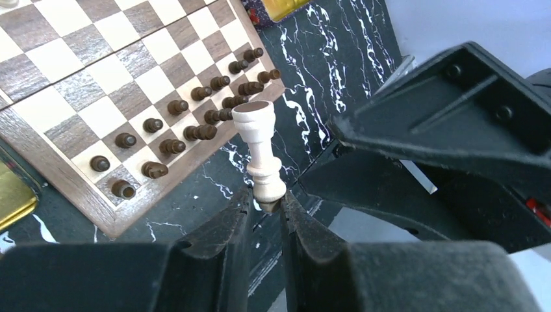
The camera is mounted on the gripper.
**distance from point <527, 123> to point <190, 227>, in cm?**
32.8cm

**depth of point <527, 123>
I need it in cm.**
12.4cm

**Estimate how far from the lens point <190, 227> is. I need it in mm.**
350mm

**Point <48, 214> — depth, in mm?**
261mm

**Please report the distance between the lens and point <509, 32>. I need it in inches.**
21.6in

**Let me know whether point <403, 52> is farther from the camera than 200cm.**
Nope

